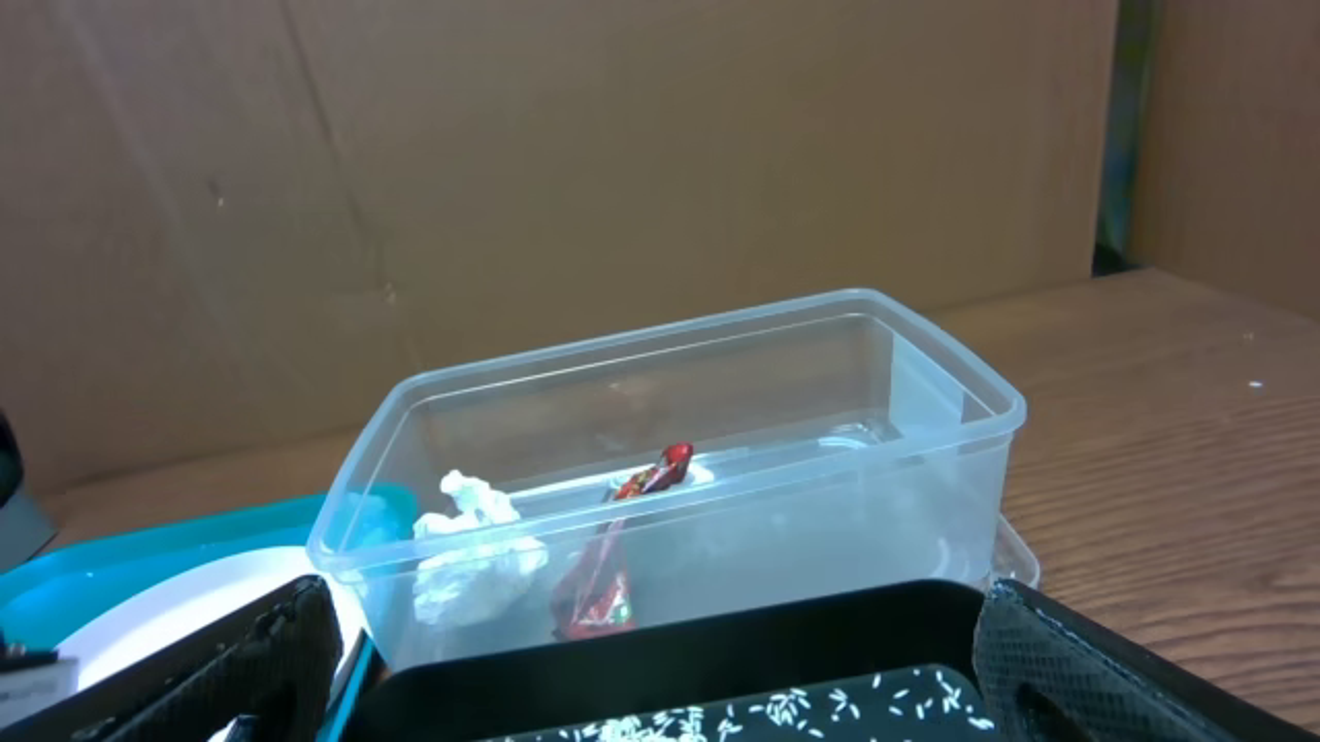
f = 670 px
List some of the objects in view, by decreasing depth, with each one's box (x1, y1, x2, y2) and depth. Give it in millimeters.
1. clear plastic container: [309, 291, 1035, 670], 457 mm
2. blue tray: [0, 495, 375, 742], 446 mm
3. white plate: [58, 546, 363, 690], 403 mm
4. red plastic wrapper: [551, 443, 693, 641], 287 mm
5. crumpled white tissue: [412, 470, 549, 627], 279 mm

